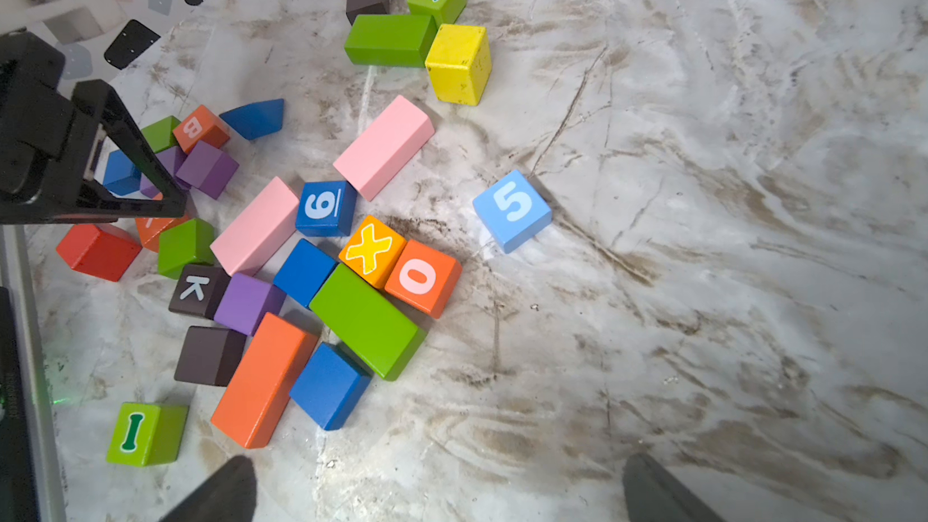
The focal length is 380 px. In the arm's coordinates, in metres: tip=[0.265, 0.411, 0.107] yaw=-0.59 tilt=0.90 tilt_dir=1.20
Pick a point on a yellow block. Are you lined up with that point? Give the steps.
Yellow block: at (457, 59)
Going straight down, the gripper lands at: (494, 457)
Error right in the image ≈ -0.005 m
Error up in the image ≈ 0.191 m
Image right, in the arm's axes = (cos(yaw), sin(yaw)) = (cos(-0.59), sin(-0.59)) = (0.831, -0.556)
Image up, in the arm's axes = (-sin(yaw), cos(yaw)) = (0.556, 0.831)
Move = error right · image right + error up · image up = -0.005 · (0.831, -0.556) + 0.191 · (0.556, 0.831) = (0.102, 0.162) m
Goal = tip + move = (0.265, 0.411) + (0.102, 0.162) = (0.367, 0.573) m
Length of the move = √(0.102² + 0.162²) = 0.191 m
Lined up (within 0.02 m)? 0.191 ≥ 0.02, so no
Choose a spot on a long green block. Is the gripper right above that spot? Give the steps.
Long green block: at (368, 323)
Going straight down, the gripper lands at: (494, 457)
Error right in the image ≈ -0.059 m
Error up in the image ≈ 0.057 m
Image right, in the arm's axes = (cos(yaw), sin(yaw)) = (cos(-0.59), sin(-0.59)) = (0.831, -0.556)
Image up, in the arm's axes = (-sin(yaw), cos(yaw)) = (0.556, 0.831)
Move = error right · image right + error up · image up = -0.059 · (0.831, -0.556) + 0.057 · (0.556, 0.831) = (-0.017, 0.080) m
Goal = tip + move = (0.265, 0.411) + (-0.017, 0.080) = (0.248, 0.491) m
Length of the move = √((-0.017)² + 0.080²) = 0.082 m
Lined up (within 0.02 m)? 0.082 ≥ 0.02, so no
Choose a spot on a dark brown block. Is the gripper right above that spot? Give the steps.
Dark brown block: at (210, 356)
Going straight down, the gripper lands at: (494, 457)
Error right in the image ≈ -0.153 m
Error up in the image ≈ 0.045 m
Image right, in the arm's axes = (cos(yaw), sin(yaw)) = (cos(-0.59), sin(-0.59)) = (0.831, -0.556)
Image up, in the arm's axes = (-sin(yaw), cos(yaw)) = (0.556, 0.831)
Move = error right · image right + error up · image up = -0.153 · (0.831, -0.556) + 0.045 · (0.556, 0.831) = (-0.102, 0.122) m
Goal = tip + move = (0.265, 0.411) + (-0.102, 0.122) = (0.163, 0.533) m
Length of the move = √((-0.102)² + 0.122²) = 0.159 m
Lined up (within 0.02 m)? 0.159 ≥ 0.02, so no
